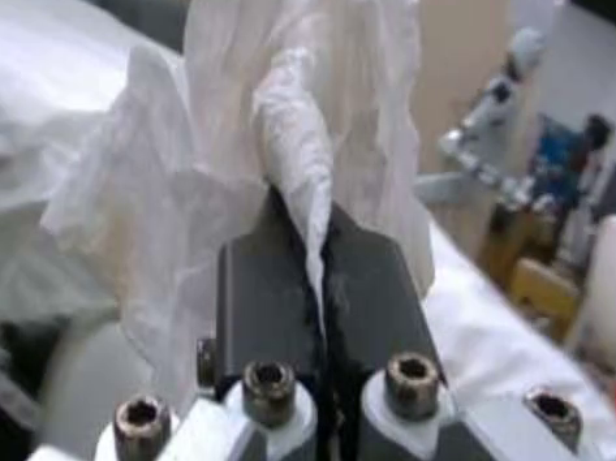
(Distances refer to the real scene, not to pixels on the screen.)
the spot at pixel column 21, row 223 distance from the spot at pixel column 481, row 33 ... 123.3 inches
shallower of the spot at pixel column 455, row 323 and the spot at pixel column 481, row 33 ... the spot at pixel column 455, row 323
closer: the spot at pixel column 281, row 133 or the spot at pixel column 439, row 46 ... the spot at pixel column 281, row 133
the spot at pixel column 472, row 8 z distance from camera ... 132.3 inches
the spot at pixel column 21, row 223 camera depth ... 21.8 inches
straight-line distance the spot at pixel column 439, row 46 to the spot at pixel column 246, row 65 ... 131.4 inches
